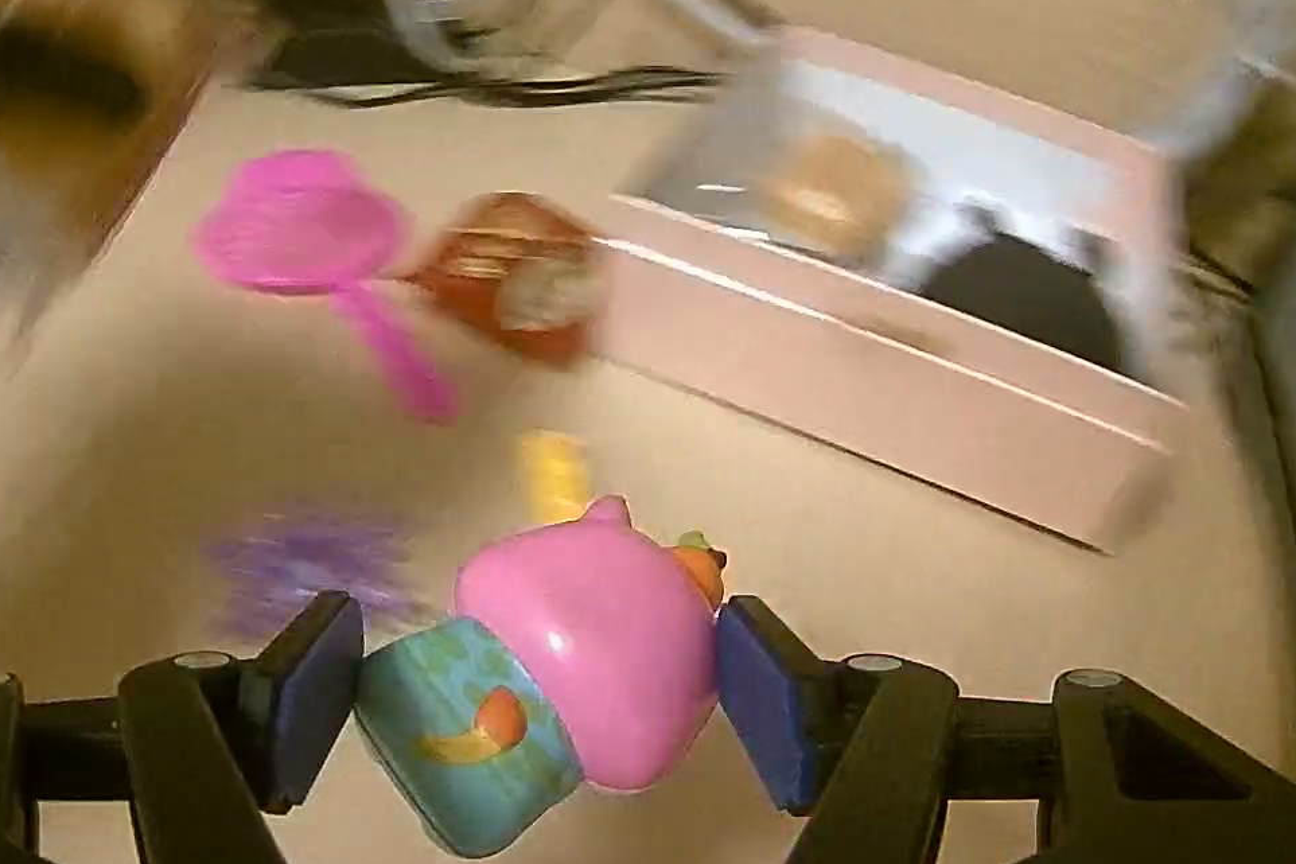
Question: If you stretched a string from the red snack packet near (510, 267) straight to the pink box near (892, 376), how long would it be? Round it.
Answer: About 15 centimetres

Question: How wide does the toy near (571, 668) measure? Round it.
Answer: About 4 centimetres

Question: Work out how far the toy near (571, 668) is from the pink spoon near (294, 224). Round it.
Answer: About 30 centimetres

